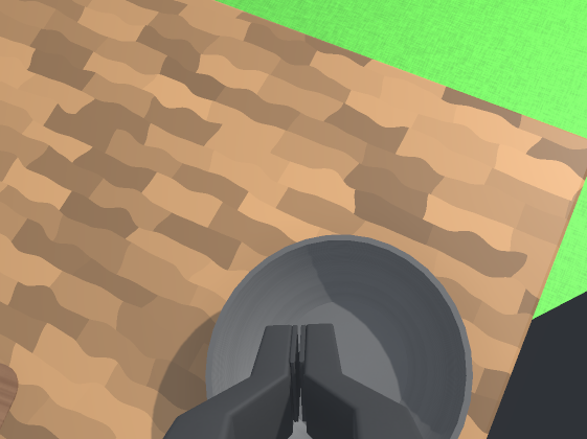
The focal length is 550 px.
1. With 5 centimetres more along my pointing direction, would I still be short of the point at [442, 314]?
yes
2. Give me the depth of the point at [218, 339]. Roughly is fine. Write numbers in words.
twenty-seven centimetres
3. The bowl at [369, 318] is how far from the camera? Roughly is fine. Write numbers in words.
thirty centimetres
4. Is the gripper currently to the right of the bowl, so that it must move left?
no
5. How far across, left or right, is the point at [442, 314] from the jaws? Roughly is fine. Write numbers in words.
six centimetres to the right
